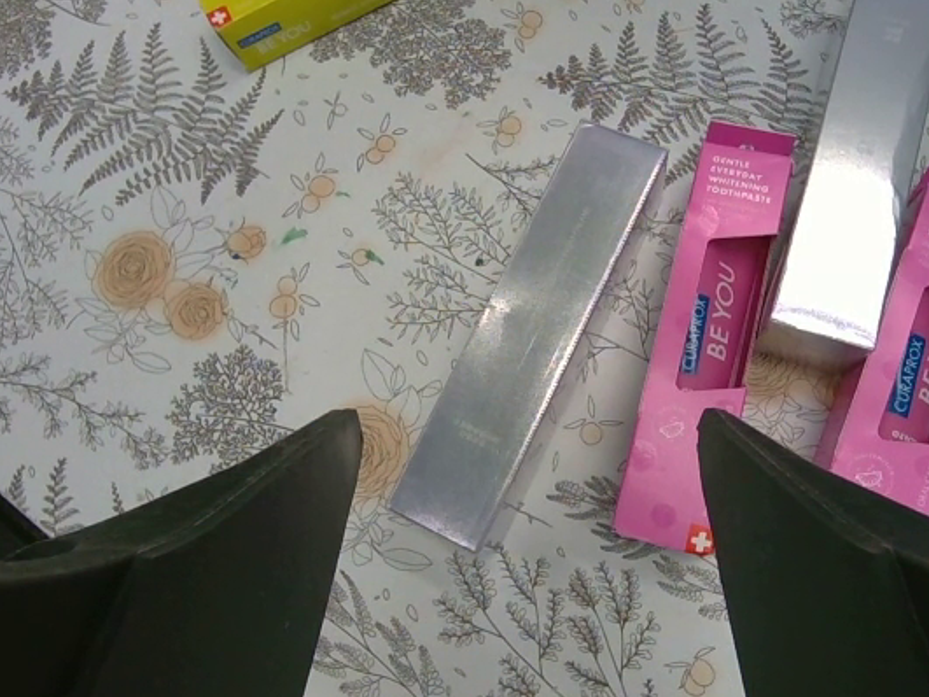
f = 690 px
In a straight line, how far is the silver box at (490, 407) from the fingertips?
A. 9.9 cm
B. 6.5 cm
A

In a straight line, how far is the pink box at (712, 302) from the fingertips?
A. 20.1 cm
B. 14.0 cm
B

